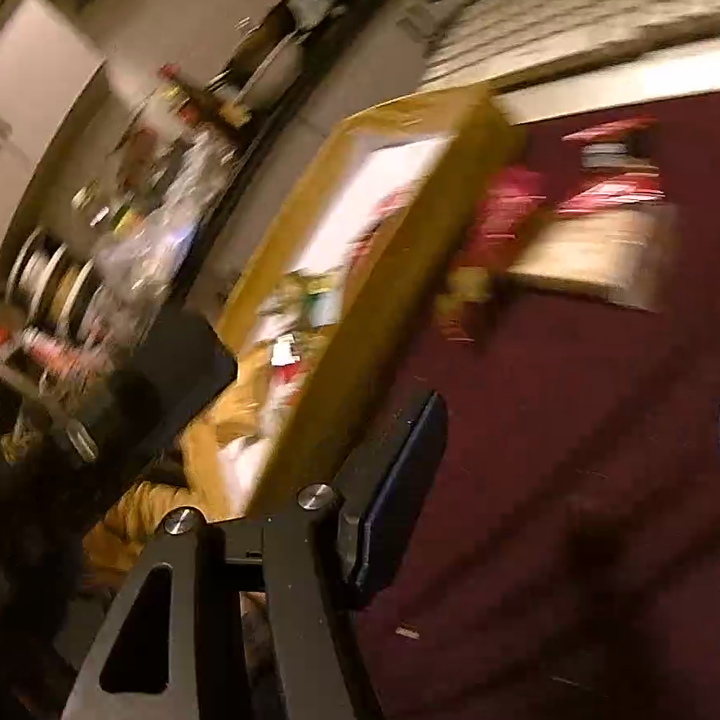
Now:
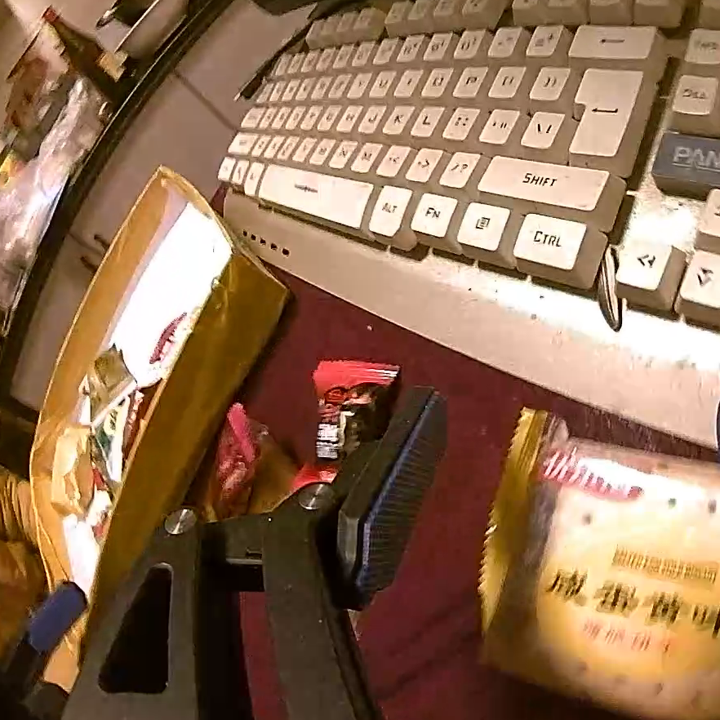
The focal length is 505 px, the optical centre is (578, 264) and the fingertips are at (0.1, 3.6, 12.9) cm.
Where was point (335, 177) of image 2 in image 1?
[556, 35]
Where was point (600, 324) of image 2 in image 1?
out of view
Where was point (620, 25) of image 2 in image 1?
out of view
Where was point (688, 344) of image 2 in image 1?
out of view
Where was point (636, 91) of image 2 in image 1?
out of view
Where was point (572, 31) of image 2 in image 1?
out of view
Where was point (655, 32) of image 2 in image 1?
out of view
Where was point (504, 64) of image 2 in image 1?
out of view
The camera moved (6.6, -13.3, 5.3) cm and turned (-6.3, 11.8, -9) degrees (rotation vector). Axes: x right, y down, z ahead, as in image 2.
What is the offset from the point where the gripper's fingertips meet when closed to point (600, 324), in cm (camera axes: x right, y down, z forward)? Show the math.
In image 1: out of view, so can't triangulate
Depth by eye ≈ 15.4 cm
Right of the camera = (x - centre x) × depth / focal length = (600 - 578) × 15.4 / 505 = 0.7 cm
Down from the camera = (y - centre y) × depth / focal length = (324 - 264) × 15.4 / 505 = 1.8 cm
Offset = (right, down, depth) - fingertips = (0.7, 1.8, 15.4) - (0.1, 3.6, 12.9) = (0.6, -1.8, 2.5) cm
Between the fingers? no
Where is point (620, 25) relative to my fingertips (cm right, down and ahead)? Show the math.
In image 1: out of view, so can't triangulate
Depth by eye ≈ 17.5 cm
Right of the camera ≈ 1.6 cm
Down from the camera ≈ -9.0 cm
Offset = (right, down, depth) - fingertips = (1.6, -9.0, 17.5) - (0.1, 3.6, 12.9) = (1.5, -12.6, 4.6) cm
Between the fingers? no
